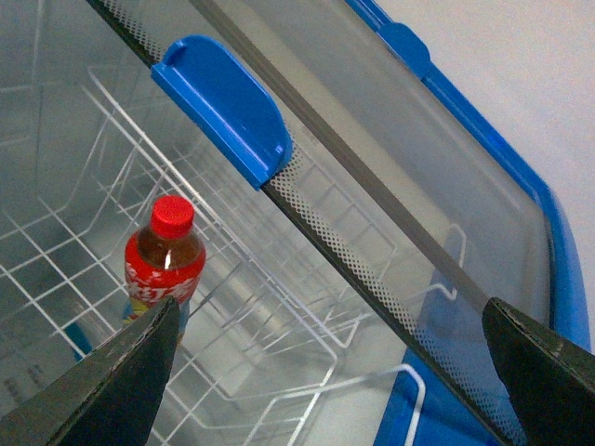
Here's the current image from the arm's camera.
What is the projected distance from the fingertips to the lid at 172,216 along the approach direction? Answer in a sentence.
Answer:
Only counting the approach direction, the lid at 172,216 is forward of the fingertip plane by 157 millimeters.
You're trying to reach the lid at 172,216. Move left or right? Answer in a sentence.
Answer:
With respect to the fingers, the lid at 172,216 is located on the left.
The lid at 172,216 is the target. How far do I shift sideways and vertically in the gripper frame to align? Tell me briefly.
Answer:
You'd move 98 millimeters left and 56 millimeters down.
